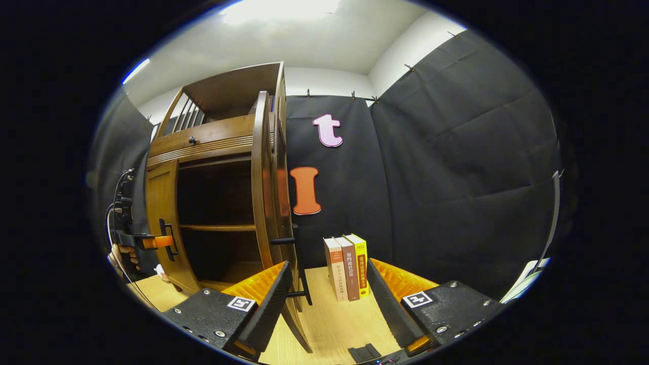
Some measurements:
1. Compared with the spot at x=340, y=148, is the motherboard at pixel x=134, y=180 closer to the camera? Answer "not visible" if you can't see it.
not visible
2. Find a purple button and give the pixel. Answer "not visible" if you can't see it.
not visible
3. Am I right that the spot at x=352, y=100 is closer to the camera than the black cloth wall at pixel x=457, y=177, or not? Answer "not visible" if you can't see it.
no
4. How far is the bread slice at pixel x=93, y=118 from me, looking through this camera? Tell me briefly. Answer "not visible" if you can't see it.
not visible
